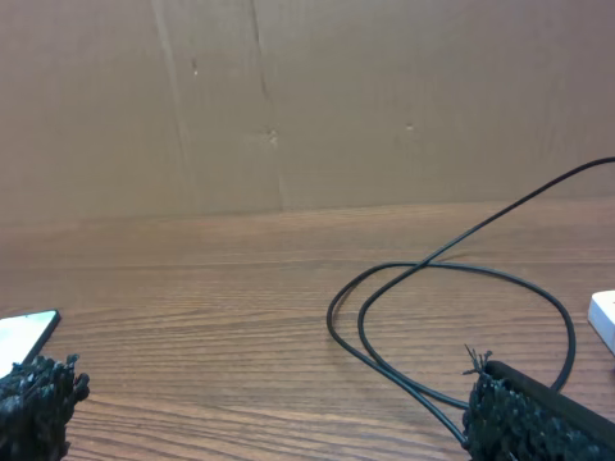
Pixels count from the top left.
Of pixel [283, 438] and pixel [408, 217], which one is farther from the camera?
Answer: Pixel [408, 217].
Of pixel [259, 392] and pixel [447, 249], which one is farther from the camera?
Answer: Pixel [447, 249].
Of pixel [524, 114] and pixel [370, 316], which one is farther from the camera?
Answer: Pixel [524, 114].
